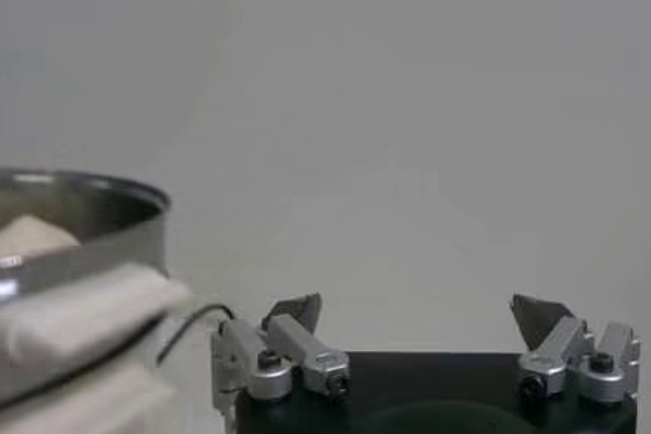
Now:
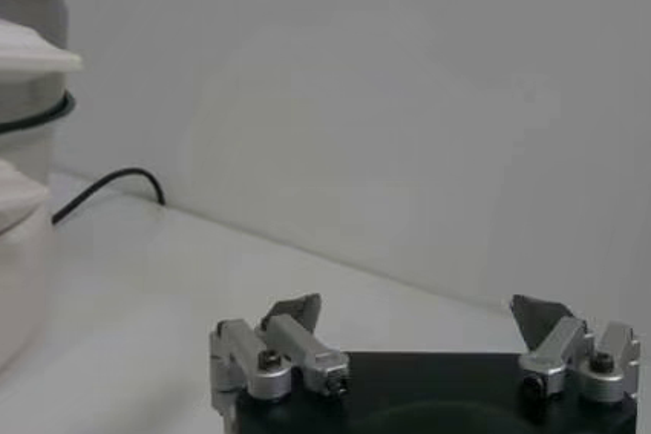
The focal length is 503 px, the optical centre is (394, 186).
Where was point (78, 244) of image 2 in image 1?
[176, 385]
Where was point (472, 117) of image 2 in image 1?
[504, 236]
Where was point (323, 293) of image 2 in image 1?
hidden
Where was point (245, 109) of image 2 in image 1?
[304, 244]
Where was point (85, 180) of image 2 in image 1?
[171, 314]
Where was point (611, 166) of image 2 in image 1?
[639, 269]
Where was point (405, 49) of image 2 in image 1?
[436, 183]
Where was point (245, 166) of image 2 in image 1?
[308, 293]
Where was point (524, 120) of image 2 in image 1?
[551, 235]
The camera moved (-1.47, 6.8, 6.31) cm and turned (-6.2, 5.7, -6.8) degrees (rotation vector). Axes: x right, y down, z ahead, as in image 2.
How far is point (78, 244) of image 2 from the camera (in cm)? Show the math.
Match in image 1: (176, 385)
Lens distortion: small
Without the rotation = (176, 385) rotated by (6.2, -5.7, 6.8) degrees = (103, 303)
Parallax in y = 303 - 244 = 59 px
Pixels from centre = 303 - 186 = 117 px
Depth = (focal length × move down - pixels from centre × move ahead) / parallax = (503 × 6.8 - 117 × 6.31) / 59 = (3420.4 - 738.27) / 59 = 2682.13 / 59 = 45.5 cm
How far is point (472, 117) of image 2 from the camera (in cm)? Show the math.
Match in image 1: (504, 236)
Lens distortion: small
Without the rotation = (504, 236) rotated by (6.2, -5.7, 6.8) degrees = (449, 191)
Parallax in y = 191 - 117 = 74 px
Pixels from centre = 191 - 186 = 5 px
Depth = (focal length × move down - pixels from centre × move ahead) / parallax = (503 × 6.8 - 5 × 6.31) / 74 = (3420.4 - 31.55) / 74 = 3388.85 / 74 = 45.8 cm
